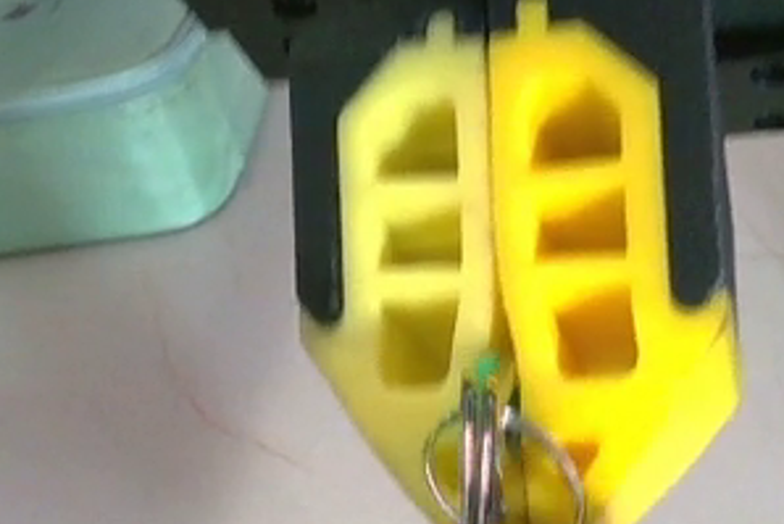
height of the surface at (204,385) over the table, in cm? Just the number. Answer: 0.0
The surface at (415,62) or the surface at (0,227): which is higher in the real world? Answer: surface at (415,62)
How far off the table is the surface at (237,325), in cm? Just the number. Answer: 0.0
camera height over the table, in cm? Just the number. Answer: 28.8
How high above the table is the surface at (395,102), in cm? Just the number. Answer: 23.0
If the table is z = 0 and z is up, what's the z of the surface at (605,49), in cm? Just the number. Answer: 23.5
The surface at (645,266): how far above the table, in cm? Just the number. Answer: 21.7
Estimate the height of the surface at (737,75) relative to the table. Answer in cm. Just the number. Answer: 21.0
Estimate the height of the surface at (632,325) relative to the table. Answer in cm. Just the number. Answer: 20.9
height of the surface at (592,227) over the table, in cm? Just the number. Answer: 21.8
